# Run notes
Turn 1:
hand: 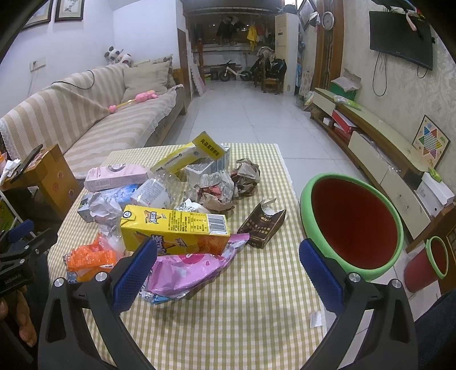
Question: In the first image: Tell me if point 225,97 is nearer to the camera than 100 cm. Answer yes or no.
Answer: no

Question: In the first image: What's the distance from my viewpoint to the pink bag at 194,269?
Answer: 18.5 cm

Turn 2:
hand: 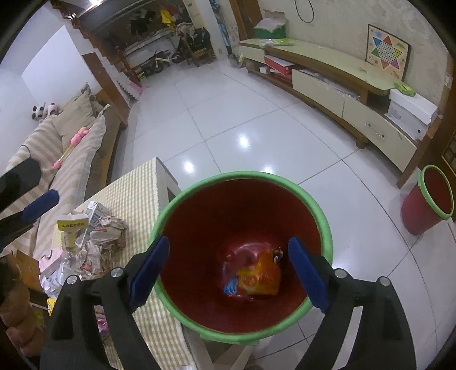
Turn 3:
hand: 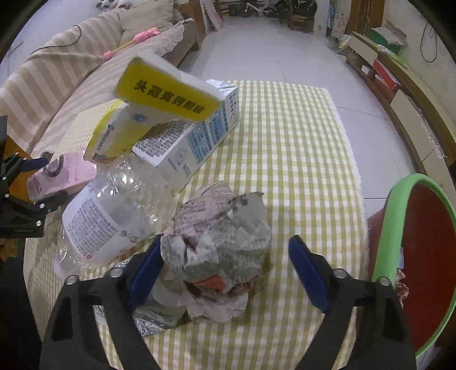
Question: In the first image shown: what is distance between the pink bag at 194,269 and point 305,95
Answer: 274.7 cm

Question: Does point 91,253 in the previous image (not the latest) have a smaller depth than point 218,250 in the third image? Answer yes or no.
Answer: no

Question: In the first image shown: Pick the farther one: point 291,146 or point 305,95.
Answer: point 305,95

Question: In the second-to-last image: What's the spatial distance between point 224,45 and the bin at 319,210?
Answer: 327.0 cm

